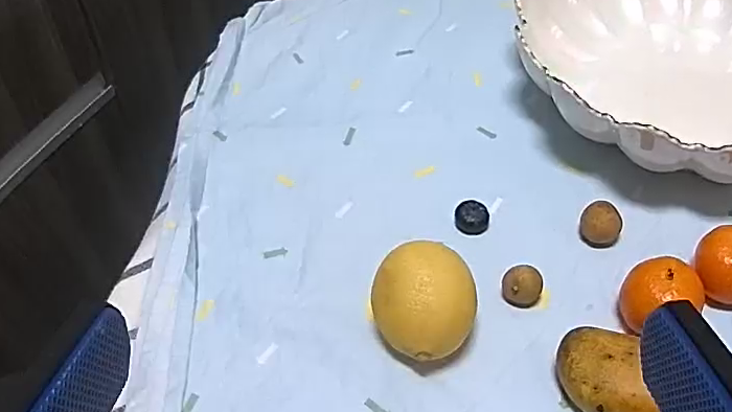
Picture a shutter sliding up over the image from the bottom. Which gets covered first: the lemon or the blueberry?
Answer:
the lemon
Left or right: which direction should I push the white scalloped bowl at x=691, y=58 to close its gap with the photo's centre line?
Answer:
left
If you convert top-origin pixel y to y-up coordinates using y' = height - y, which has the larger y', the blueberry or the lemon?
Answer:
the blueberry
